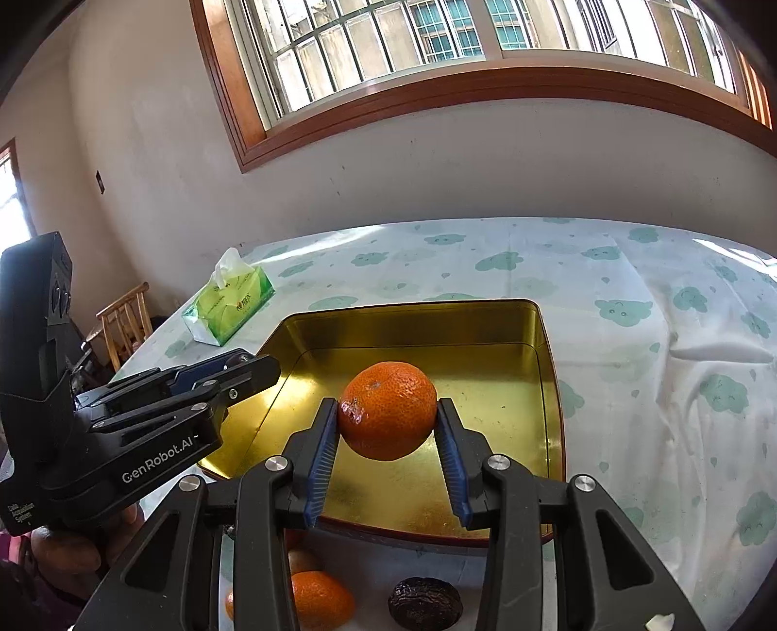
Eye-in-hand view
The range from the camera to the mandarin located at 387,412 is 10 cm.
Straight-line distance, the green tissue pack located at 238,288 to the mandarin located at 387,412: 38 cm.
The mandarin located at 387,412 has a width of 4 cm.
